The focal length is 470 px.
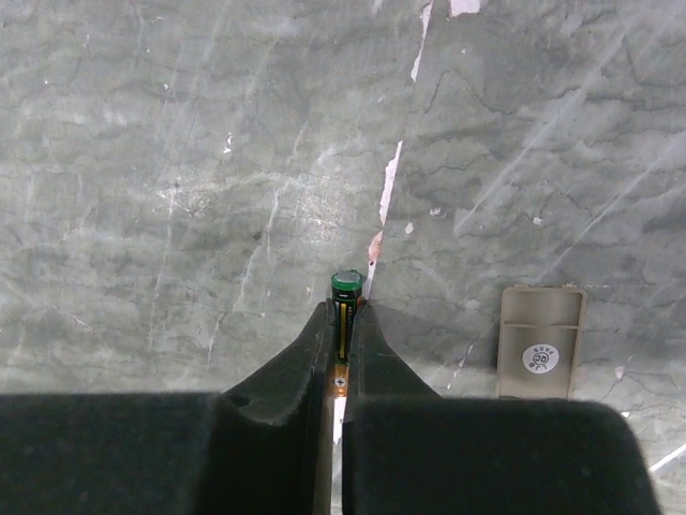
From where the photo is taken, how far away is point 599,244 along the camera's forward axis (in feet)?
0.42

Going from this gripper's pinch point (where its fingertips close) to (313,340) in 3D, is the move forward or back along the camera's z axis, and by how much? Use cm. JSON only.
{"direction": "back", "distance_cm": 4.2}

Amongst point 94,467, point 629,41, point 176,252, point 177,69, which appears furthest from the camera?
point 176,252

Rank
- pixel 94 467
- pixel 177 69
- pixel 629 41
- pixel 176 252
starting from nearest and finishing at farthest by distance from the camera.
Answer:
pixel 94 467 → pixel 629 41 → pixel 177 69 → pixel 176 252

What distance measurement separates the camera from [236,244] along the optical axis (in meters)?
0.15

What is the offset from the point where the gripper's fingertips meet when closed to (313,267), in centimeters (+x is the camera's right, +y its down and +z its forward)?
(-1.1, -1.5, 0.0)

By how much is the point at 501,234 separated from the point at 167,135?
0.10 metres

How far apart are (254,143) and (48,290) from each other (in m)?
0.10

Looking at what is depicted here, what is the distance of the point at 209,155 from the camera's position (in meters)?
0.14

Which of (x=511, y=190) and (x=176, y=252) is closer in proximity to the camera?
(x=511, y=190)

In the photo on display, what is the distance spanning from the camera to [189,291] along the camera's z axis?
163mm

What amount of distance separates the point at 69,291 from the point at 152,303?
33mm

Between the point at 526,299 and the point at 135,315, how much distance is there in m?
0.14

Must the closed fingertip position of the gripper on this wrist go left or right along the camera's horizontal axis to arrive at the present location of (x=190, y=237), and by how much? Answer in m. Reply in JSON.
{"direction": "left", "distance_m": 0.051}

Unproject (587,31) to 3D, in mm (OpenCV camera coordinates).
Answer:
(59, -55, 109)

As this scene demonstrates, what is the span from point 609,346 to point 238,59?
13.9 cm

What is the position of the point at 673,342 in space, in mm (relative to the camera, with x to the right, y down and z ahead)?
(100, 26, 135)

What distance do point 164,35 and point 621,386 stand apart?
17.3 cm

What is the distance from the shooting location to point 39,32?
136mm

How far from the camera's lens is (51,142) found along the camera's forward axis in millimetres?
150

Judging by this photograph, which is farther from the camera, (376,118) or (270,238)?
(270,238)

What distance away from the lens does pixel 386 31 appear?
118 mm

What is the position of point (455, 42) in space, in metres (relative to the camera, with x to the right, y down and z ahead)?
(0.028, -0.054, 0.116)

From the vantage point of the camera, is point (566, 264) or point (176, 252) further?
point (176, 252)

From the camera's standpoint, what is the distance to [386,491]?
29mm

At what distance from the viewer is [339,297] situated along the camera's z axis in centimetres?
14.5

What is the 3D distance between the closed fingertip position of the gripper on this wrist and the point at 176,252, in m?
0.06
